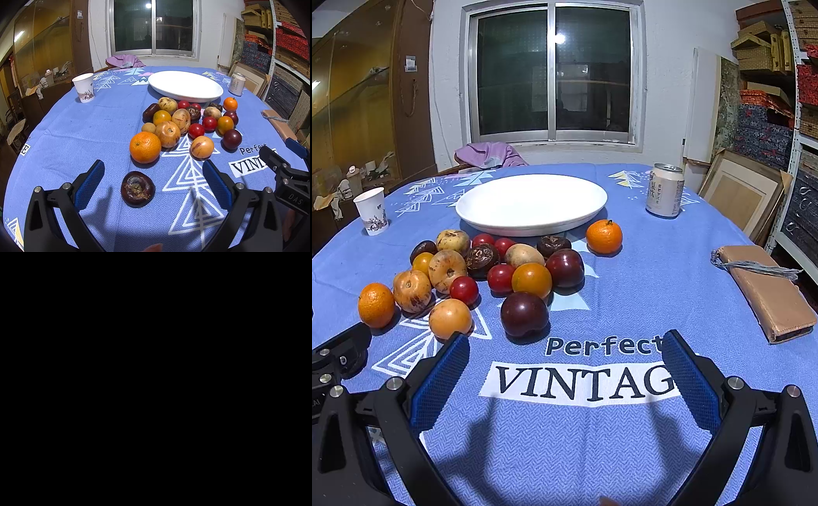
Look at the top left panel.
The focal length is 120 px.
**Question:** Give your best guess for how wide the large orange located at (x=145, y=147) is. Tell me briefly.
**Answer:** Something like 4.5 centimetres.

**Question:** i need the depth for the fruits located at (x=186, y=124)
Tell me briefly.
**Answer:** 21.4 centimetres, roughly.

**Question:** what is distance of the blue-clothed tabletop located at (x=77, y=136) to the camera
Tell me briefly.
**Answer:** Approximately 21.7 centimetres.

**Question:** which is deeper the white plate located at (x=185, y=85) or the large orange located at (x=145, y=147)
Answer in a sentence.
**Answer:** That's the white plate.

